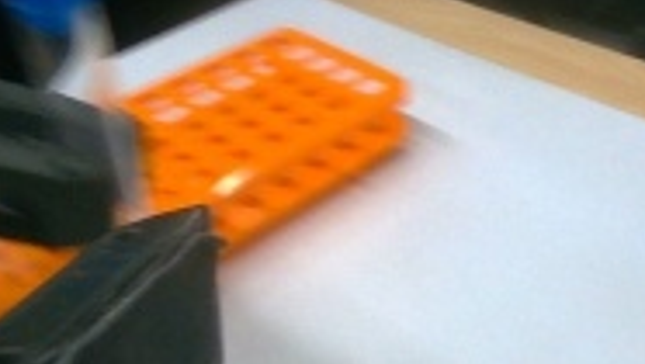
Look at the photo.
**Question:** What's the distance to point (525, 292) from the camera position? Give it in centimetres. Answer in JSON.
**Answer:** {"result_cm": 35.5}

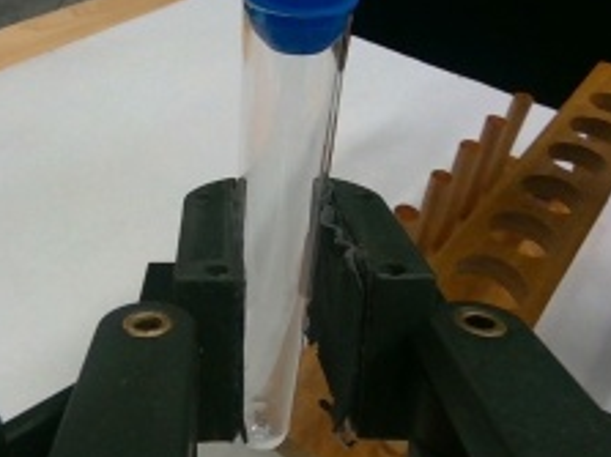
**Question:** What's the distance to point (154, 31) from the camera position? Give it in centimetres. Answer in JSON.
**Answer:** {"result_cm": 48.0}

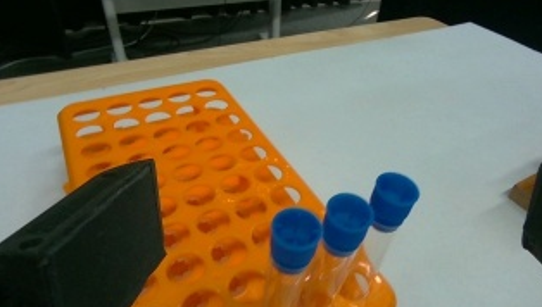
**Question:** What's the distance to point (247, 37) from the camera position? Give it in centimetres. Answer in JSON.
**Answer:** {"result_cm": 210.2}

